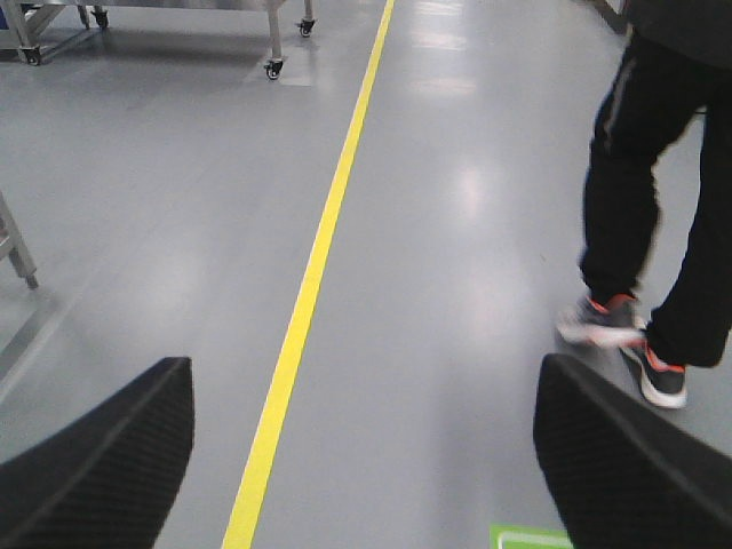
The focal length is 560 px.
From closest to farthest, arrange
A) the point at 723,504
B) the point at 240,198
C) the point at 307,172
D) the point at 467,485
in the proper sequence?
the point at 723,504 → the point at 467,485 → the point at 240,198 → the point at 307,172

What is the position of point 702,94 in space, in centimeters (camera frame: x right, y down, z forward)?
(63.8, -30.7, 107.7)

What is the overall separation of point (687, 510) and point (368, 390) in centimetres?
134.9

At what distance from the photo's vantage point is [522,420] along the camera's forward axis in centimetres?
131.8

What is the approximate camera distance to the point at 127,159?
7.687ft

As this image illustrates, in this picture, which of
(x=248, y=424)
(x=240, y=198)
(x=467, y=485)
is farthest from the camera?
(x=240, y=198)

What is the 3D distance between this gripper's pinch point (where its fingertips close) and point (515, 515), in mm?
1171

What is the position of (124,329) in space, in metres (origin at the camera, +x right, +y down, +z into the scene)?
(-0.662, 0.203, 1.563)

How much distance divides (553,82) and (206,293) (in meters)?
2.225

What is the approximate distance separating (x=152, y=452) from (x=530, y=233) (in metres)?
1.912

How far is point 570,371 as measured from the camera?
108 millimetres

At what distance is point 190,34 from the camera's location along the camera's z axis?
3.688 meters

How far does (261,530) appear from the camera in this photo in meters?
1.117

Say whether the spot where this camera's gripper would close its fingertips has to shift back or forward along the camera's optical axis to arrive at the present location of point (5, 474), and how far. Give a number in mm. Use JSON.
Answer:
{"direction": "back", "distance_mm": 44}

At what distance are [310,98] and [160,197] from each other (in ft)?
3.452

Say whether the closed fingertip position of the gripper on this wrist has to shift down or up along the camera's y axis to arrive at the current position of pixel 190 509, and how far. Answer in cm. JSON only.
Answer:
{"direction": "down", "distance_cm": 48.3}

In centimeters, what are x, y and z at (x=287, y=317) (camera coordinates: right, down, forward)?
(-21.9, 17.3, 159.4)

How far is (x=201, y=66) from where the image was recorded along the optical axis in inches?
126.28

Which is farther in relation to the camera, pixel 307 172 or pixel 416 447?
pixel 307 172

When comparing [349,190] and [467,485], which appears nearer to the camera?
[467,485]

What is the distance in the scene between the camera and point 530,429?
4.262 ft

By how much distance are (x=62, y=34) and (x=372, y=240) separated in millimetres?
2978

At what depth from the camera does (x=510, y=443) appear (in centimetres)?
127.2

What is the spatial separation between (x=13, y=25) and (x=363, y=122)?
2109 mm

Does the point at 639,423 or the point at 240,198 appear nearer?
the point at 639,423

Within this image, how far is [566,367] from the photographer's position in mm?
110

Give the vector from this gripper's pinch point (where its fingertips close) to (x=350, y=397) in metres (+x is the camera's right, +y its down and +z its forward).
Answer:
(-0.035, 0.313, 1.249)
